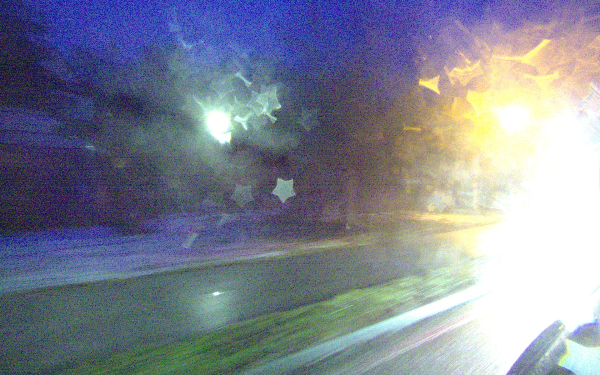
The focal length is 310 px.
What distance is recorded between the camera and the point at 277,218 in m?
15.0

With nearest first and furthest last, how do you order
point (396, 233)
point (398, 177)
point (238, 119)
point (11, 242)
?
1. point (396, 233)
2. point (11, 242)
3. point (398, 177)
4. point (238, 119)

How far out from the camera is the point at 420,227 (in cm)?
1045

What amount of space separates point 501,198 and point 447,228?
21.2 metres

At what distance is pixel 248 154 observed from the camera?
19888 millimetres

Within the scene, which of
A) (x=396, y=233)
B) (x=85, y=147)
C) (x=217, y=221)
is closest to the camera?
(x=396, y=233)

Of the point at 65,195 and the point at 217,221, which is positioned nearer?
the point at 217,221

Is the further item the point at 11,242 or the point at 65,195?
the point at 65,195

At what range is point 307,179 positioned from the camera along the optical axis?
19041mm

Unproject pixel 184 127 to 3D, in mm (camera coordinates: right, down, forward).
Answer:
(-13764, -6734, 38383)

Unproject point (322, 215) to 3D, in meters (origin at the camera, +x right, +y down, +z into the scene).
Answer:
(1.36, 1.54, 15.99)

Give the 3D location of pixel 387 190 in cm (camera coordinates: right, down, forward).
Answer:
(584, 41, 1980)

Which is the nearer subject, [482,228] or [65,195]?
[482,228]

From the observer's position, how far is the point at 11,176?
15.2 meters

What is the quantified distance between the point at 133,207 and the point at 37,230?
4.04 m

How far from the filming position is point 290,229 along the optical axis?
436 inches

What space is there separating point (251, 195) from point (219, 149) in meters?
5.19

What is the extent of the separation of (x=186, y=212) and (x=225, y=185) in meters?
2.61

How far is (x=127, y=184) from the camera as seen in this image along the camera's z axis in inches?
645

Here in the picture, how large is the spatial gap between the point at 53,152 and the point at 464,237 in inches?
772

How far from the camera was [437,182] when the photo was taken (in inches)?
927

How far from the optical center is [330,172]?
20.1m

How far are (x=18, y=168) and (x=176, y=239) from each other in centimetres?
1225
